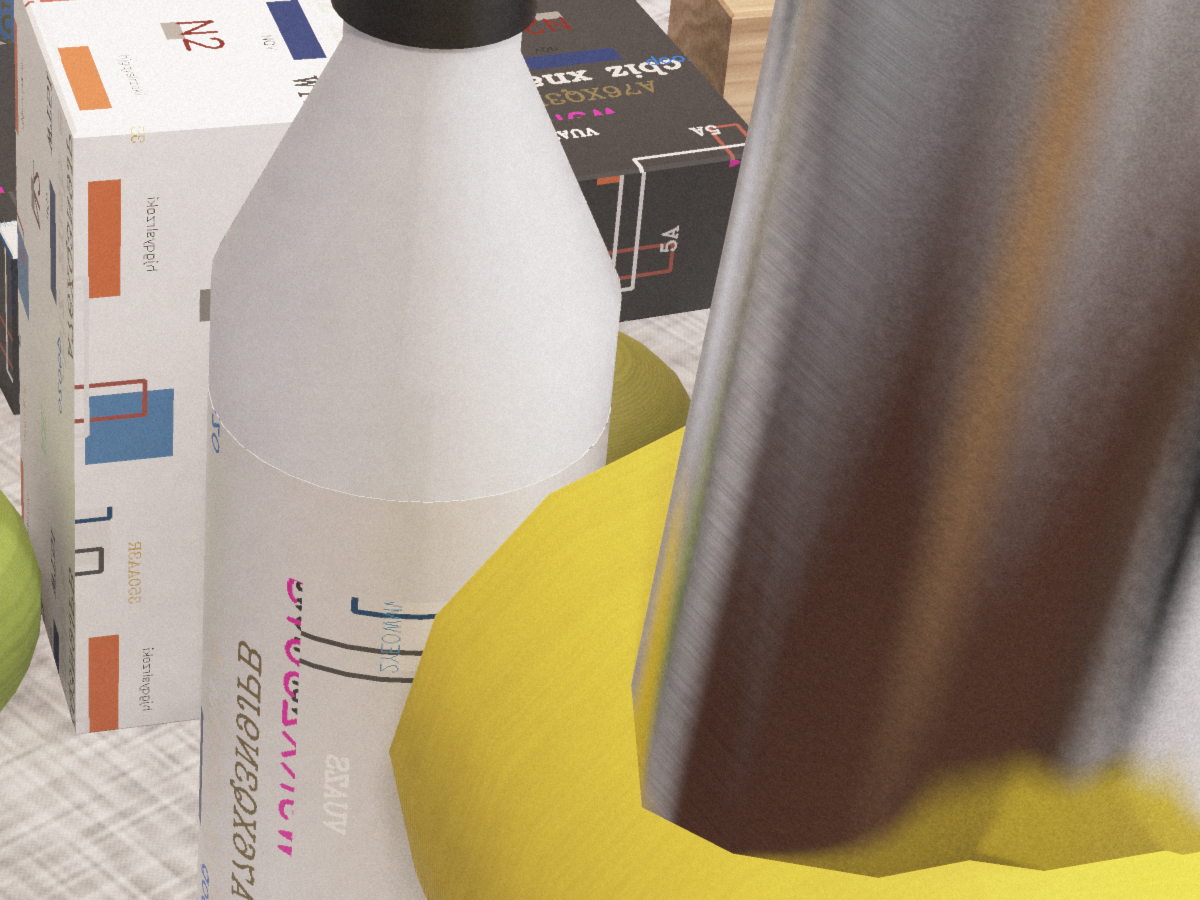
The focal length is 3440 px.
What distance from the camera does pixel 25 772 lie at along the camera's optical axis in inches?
24.89

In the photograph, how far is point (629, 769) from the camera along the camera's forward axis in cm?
41.8

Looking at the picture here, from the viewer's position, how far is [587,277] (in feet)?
1.677

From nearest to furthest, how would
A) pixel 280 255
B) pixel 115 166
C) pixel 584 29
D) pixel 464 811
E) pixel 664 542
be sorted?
pixel 664 542 → pixel 464 811 → pixel 280 255 → pixel 115 166 → pixel 584 29

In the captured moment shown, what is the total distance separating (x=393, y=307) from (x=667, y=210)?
0.908 ft

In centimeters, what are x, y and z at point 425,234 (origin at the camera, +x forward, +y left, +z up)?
(49.4, 2.5, 3.1)

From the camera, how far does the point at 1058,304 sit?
0.347m

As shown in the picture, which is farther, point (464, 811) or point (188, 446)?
point (188, 446)

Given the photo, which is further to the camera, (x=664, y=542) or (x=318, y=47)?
(x=318, y=47)

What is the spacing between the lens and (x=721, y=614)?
0.391 meters

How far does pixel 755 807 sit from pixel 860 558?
0.038 m

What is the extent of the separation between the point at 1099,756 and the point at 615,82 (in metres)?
0.433

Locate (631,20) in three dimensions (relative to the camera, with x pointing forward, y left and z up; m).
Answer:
(0.817, -0.007, 0.102)

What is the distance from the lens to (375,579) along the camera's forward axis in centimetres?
51.6

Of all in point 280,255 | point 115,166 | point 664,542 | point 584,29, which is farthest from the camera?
point 584,29

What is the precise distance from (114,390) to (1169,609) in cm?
27.7

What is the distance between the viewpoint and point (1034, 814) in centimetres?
38.0

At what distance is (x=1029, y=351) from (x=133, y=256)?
268 millimetres

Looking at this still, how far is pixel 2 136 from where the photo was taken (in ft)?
2.449

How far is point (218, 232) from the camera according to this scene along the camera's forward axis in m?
0.590

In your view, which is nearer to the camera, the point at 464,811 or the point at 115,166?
the point at 464,811

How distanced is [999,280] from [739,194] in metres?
0.046

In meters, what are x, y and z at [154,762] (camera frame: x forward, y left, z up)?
(0.637, 0.082, -0.058)
